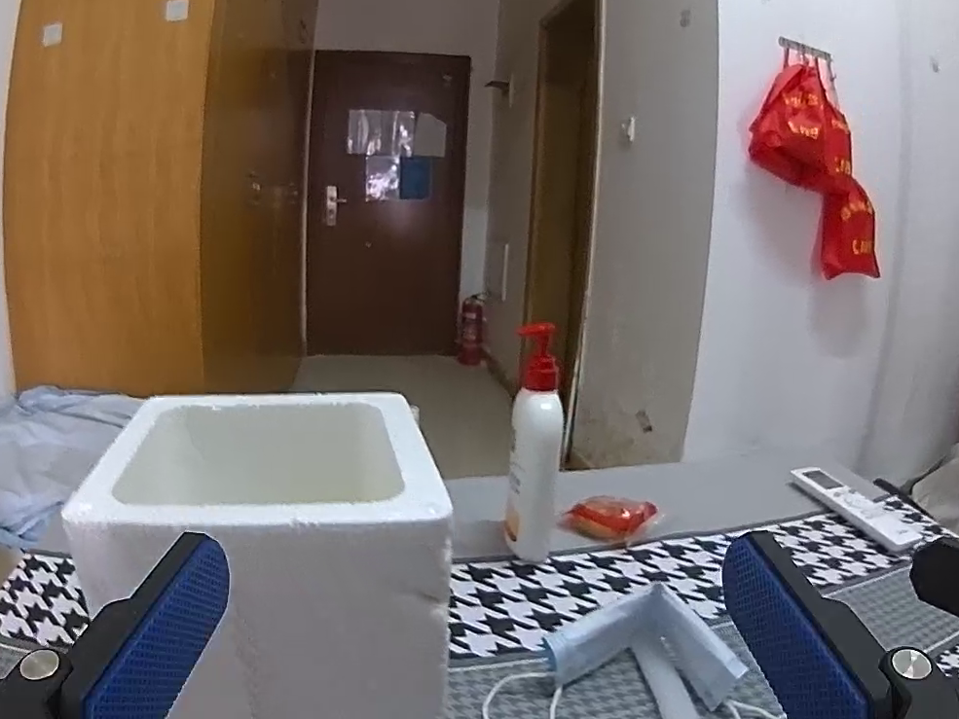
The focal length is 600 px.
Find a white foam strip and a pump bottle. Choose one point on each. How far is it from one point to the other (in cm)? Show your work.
White foam strip: at (675, 697), depth ~ 31.6 cm
Pump bottle: at (534, 463), depth ~ 46.9 cm
Difference across the image ~ 15.0 cm
Depth difference = 46.9 - 31.6 = 15.3 cm
Straight-line distance = sqrt(difference across the image**2 + depth difference**2) = sqrt(15.0**2 + 15.3**2) = 21.4 cm
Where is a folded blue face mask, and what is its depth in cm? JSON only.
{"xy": [641, 643], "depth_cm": 37.2}
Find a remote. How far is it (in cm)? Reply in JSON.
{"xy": [860, 509], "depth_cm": 53.2}
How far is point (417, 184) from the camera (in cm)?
382.3
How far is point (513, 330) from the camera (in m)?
3.306
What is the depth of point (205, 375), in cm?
142.5
